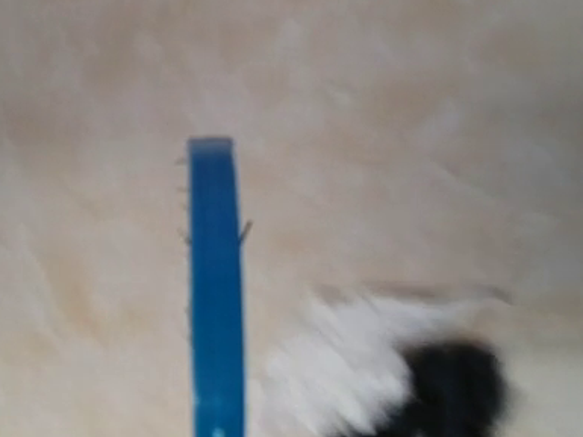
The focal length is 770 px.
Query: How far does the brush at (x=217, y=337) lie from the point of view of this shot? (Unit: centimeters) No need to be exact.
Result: Approx. 14 cm.
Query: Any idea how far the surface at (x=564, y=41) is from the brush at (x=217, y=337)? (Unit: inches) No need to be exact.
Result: Approx. 8 in.
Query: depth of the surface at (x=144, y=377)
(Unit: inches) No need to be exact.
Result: Approx. 13 in.
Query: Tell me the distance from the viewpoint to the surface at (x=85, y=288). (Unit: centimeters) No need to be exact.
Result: Approx. 35 cm.
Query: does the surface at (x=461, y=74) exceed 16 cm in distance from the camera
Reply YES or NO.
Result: YES.
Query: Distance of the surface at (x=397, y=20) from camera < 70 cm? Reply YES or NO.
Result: YES.
